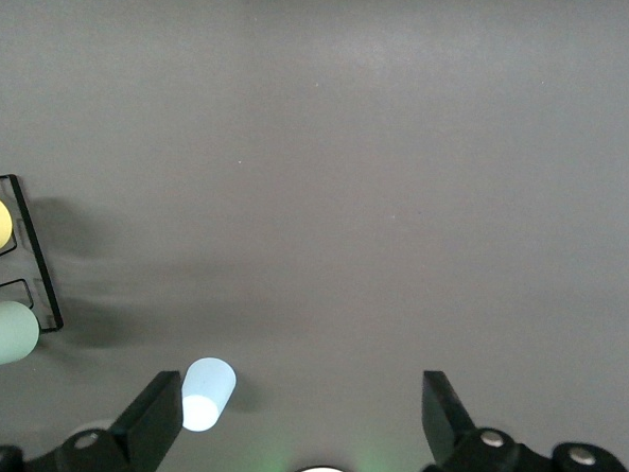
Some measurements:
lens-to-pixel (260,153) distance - 55 cm
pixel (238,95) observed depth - 53 cm
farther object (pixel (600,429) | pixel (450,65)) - pixel (600,429)
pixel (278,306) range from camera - 60 cm
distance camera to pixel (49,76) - 52 cm
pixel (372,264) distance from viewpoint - 59 cm
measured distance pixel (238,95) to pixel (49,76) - 24 cm
